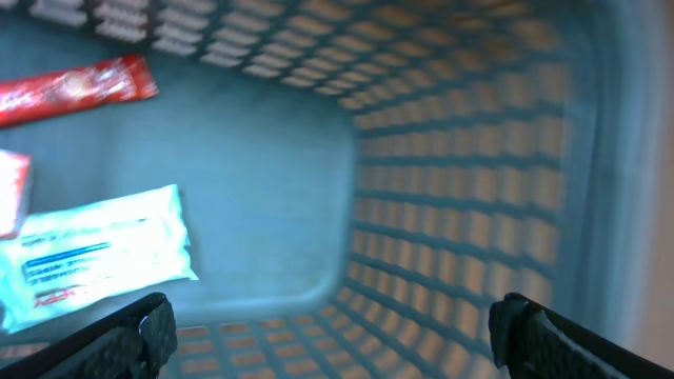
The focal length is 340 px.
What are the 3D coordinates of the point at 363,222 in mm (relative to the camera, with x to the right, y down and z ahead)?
(27, 34, 364)

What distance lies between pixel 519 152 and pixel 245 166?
23.2 centimetres

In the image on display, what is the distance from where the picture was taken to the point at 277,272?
347mm

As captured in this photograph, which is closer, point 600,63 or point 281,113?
point 600,63

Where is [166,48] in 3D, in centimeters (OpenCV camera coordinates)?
(-13.5, -11.1, 26.7)

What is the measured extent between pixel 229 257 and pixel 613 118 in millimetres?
307

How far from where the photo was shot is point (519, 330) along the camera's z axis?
8.5 centimetres

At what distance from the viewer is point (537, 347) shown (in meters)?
0.078

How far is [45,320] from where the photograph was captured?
0.785 feet

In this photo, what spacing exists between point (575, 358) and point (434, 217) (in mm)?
230

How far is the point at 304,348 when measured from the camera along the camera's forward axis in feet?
0.968

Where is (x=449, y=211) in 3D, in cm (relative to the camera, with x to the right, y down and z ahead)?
(9.1, 1.7, 28.0)

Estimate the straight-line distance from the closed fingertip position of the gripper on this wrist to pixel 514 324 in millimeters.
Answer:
47

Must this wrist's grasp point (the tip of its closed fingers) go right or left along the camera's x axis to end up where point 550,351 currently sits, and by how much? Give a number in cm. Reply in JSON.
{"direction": "right", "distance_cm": 4.7}

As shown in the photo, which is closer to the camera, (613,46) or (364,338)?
(613,46)

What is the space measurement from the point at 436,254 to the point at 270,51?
0.211m

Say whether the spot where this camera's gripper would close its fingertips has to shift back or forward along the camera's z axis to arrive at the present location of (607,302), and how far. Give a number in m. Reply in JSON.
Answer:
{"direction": "forward", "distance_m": 0.094}

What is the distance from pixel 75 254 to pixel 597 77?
35.6 centimetres

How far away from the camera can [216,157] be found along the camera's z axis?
312 millimetres

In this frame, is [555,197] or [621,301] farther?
[555,197]

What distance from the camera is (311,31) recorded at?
0.739ft

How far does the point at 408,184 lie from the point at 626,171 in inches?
6.42

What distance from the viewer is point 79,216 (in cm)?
24.2

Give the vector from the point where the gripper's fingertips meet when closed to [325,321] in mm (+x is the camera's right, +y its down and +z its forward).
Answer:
(-11, 98, 247)

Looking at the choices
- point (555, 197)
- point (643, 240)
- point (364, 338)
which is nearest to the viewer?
point (643, 240)

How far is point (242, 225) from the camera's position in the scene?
32.7 centimetres

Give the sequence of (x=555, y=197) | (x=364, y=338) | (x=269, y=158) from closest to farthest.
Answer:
(x=555, y=197), (x=364, y=338), (x=269, y=158)
